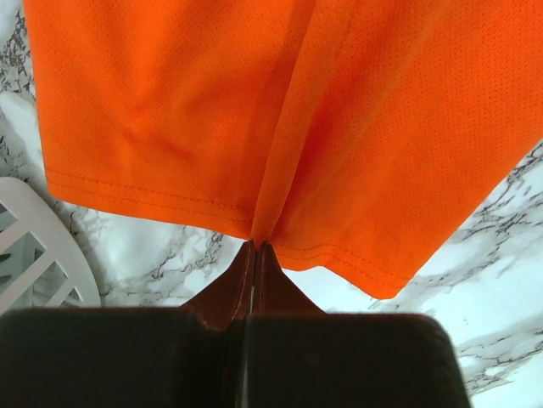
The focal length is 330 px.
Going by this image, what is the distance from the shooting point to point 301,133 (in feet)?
0.420

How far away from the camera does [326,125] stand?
0.131 metres

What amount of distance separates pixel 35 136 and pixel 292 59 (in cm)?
13.9

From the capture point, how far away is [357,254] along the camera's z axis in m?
0.163

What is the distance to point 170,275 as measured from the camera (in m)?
0.219

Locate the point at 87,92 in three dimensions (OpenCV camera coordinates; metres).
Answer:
(-0.077, -0.048, 0.135)

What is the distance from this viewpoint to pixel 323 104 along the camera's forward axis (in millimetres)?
127

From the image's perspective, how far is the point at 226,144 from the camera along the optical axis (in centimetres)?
14.8

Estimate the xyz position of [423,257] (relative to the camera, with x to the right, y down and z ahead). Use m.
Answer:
(0.071, 0.023, 0.156)

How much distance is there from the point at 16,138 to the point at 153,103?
9.1 cm

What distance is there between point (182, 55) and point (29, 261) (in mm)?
151

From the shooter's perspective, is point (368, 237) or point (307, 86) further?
point (368, 237)

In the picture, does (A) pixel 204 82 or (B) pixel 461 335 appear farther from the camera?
(B) pixel 461 335

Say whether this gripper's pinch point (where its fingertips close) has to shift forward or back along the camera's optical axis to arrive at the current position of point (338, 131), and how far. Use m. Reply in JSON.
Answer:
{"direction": "back", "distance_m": 0.020}

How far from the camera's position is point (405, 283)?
0.539 feet

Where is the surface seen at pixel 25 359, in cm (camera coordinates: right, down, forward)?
(-2.3, 1.4, 3.0)

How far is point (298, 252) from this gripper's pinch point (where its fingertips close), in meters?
0.024

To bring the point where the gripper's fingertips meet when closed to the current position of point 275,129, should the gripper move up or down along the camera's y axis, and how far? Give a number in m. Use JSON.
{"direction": "up", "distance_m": 0.052}

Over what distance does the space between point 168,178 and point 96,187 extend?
0.036 m

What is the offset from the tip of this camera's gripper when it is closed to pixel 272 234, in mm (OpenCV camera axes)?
(6, -7, 6)

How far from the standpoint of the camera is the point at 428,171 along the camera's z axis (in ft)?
0.449

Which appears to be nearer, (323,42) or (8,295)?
(323,42)

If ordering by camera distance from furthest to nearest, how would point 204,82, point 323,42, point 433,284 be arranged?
1. point 433,284
2. point 204,82
3. point 323,42

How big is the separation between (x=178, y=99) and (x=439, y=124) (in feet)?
0.344

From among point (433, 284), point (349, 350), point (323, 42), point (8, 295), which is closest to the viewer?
point (349, 350)

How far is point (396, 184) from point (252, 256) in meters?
0.070

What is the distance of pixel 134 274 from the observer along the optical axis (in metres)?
0.223
